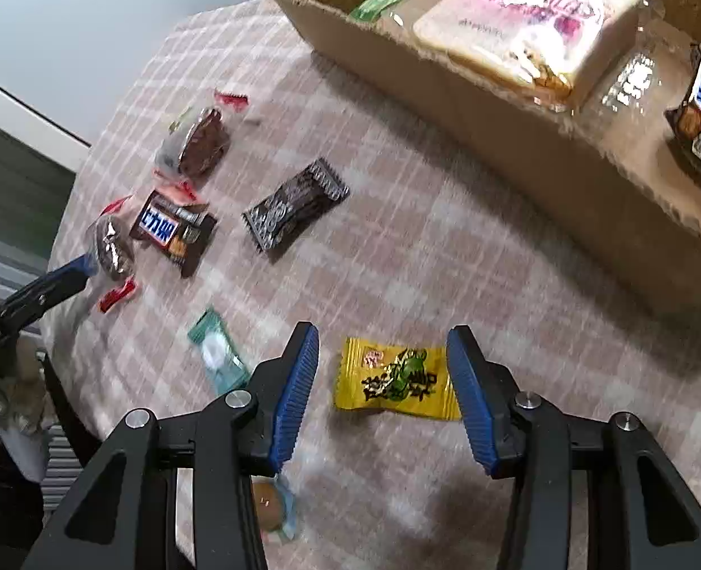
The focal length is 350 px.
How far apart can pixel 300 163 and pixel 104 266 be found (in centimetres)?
16.4

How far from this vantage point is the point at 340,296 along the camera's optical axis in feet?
0.494

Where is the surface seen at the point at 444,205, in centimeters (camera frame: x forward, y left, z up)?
(13.9, -3.9, 3.3)

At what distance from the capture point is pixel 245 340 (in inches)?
6.50

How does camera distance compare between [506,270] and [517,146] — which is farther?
[506,270]

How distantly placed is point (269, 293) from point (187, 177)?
3.74 inches

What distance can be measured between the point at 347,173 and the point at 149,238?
137 millimetres

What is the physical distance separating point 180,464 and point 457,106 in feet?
0.432

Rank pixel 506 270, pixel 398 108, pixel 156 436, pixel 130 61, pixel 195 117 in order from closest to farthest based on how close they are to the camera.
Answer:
pixel 156 436 < pixel 506 270 < pixel 398 108 < pixel 195 117 < pixel 130 61

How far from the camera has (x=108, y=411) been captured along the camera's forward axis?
0.685 feet

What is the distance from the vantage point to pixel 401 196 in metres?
0.148

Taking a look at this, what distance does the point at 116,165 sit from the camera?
0.283 metres

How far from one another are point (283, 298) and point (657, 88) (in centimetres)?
20.9

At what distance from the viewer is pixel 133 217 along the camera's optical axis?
9.40 inches

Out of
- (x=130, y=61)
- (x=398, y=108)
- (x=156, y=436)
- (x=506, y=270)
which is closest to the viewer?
(x=156, y=436)

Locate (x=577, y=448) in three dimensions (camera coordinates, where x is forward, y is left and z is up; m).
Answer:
(0.064, -0.052, -0.041)

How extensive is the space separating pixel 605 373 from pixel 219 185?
22.2 cm

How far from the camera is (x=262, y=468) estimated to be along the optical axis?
2.74 inches

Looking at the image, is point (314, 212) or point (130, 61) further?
point (130, 61)

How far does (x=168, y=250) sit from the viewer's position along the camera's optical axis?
18.1 centimetres

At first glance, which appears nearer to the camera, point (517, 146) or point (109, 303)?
point (517, 146)

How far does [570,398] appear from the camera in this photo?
10.3cm

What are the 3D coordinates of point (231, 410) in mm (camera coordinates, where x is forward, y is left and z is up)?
(77, 29, -31)
